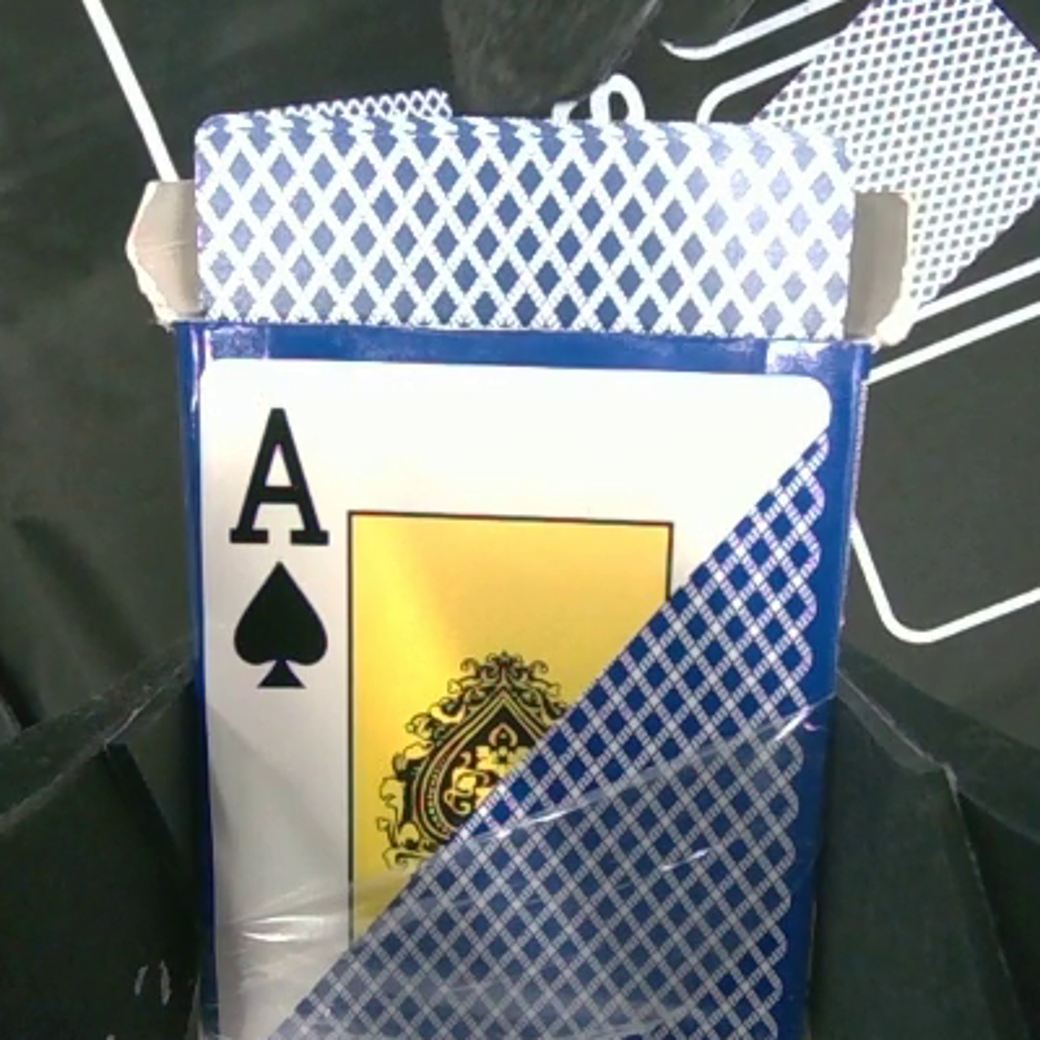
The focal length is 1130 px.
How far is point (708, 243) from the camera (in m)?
0.106
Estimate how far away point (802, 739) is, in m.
0.111
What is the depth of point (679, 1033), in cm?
11.5
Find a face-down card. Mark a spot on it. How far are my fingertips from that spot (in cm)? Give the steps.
Where the fingertips would meet: at (515, 632), depth ≈ 14.9 cm
Face-down card: at (947, 102), depth ≈ 27.2 cm
Ahead = object depth - fingertip depth = 27.2 - 14.9 = 12.3 cm
Right of the fingertips ≈ 10.3 cm
Down from the fingertips ≈ -11.2 cm
Distance = sqrt(ahead^2 + right^2 + down^2) = sqrt(12.3^2 + 10.3^2 + (-11.2)^2) = 19.6 cm
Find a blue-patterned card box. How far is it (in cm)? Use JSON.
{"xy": [516, 633], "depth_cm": 11.0}
